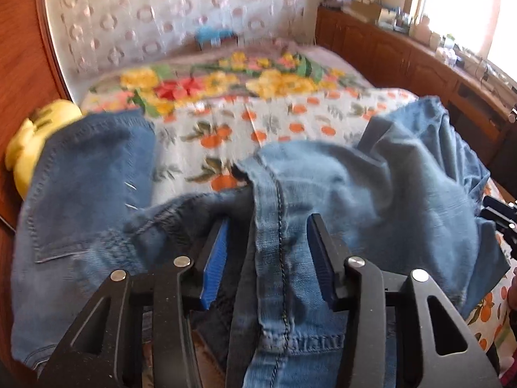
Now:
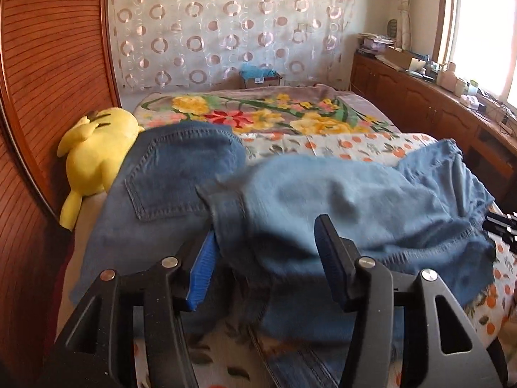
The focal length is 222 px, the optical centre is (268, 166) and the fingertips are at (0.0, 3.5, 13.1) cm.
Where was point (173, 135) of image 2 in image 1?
[69, 138]
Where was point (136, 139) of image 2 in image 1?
[43, 148]
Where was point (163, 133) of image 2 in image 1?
[60, 139]
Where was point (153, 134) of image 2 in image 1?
[52, 142]
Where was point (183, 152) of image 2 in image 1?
[79, 157]
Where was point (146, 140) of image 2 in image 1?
[47, 149]
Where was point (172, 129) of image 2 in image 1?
[68, 132]
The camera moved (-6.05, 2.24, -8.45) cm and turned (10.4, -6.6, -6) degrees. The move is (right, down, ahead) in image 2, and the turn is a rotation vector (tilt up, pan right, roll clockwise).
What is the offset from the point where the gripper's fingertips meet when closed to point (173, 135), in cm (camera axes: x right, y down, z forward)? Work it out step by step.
Same point in image 1: (69, 138)
Lens distortion: too large to triangulate
Depth by eye ≈ 27.0 cm
Right of the camera ≈ -12.5 cm
Down from the camera ≈ -4.2 cm
Offset = (right, down, depth) - fingertips = (-12.5, -4.2, 27.0) - (0.0, 3.5, 13.1) = (-12.5, -7.7, 13.9) cm
Would the fingertips close on that exact spot? no
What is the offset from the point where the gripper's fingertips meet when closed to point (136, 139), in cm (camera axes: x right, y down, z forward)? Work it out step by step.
Same point in image 1: (43, 148)
Lens distortion: too large to triangulate
Depth by eye ≈ 26.7 cm
Right of the camera ≈ -18.3 cm
Down from the camera ≈ -3.8 cm
Offset = (right, down, depth) - fingertips = (-18.3, -3.8, 26.7) - (0.0, 3.5, 13.1) = (-18.3, -7.3, 13.6) cm
Would the fingertips close on that exact spot? no
